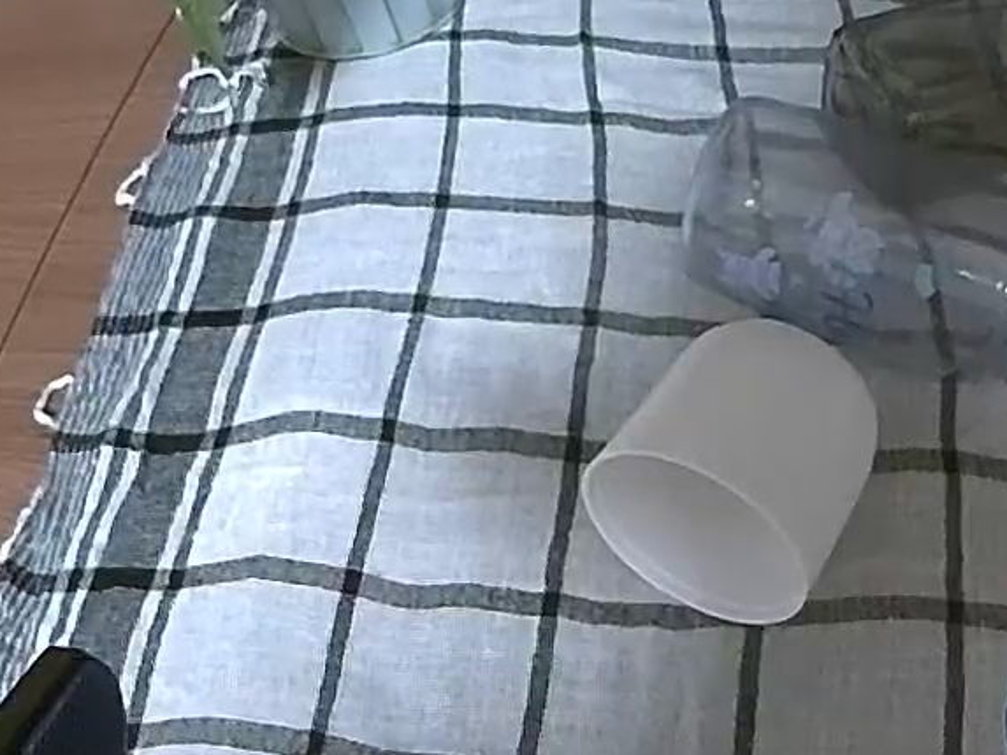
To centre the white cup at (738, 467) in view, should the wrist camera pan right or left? right
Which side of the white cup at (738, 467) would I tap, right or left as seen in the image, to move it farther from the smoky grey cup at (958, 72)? right
